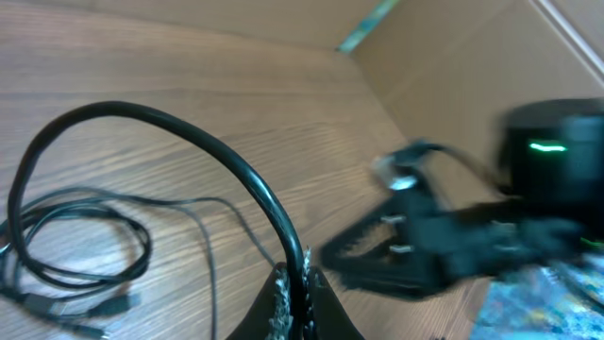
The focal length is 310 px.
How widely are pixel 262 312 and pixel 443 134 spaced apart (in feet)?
3.008

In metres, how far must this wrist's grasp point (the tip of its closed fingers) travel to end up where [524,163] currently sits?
0.201

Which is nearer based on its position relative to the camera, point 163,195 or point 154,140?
point 163,195

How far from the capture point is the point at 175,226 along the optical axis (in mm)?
384

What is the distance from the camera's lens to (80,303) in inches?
11.49

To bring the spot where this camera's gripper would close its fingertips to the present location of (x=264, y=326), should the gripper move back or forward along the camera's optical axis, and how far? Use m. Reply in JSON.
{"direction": "back", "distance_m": 0.037}

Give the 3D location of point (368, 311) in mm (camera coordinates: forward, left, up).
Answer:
(505, -109, -232)

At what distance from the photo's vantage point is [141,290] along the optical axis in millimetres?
327

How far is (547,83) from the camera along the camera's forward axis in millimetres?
703

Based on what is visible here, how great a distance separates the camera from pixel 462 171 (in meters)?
0.857

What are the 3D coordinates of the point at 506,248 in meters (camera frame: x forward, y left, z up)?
(0.223, -0.149, -0.057)

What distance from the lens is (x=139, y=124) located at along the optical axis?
0.425 m

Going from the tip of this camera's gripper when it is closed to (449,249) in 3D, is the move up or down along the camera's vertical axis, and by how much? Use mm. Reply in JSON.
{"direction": "down", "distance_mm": 21}

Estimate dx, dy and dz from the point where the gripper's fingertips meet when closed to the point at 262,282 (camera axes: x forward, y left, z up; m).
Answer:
(0.323, 0.054, -0.119)

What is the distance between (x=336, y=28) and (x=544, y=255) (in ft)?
2.650

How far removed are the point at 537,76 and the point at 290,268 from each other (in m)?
0.872

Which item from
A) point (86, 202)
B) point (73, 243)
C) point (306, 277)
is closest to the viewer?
point (306, 277)

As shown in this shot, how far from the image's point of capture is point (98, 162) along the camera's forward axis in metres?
0.367

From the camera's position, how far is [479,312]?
70.5cm

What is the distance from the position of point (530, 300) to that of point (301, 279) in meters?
1.016

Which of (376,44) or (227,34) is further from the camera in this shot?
(376,44)

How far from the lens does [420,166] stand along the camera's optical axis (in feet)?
0.922

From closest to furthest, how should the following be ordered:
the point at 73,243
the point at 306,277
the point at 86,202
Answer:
the point at 306,277
the point at 73,243
the point at 86,202

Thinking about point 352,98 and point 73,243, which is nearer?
point 73,243

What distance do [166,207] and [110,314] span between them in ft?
0.434

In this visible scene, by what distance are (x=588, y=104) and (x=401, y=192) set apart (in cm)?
13.6

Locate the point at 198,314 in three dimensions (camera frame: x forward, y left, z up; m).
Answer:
(0.350, 0.120, -0.165)
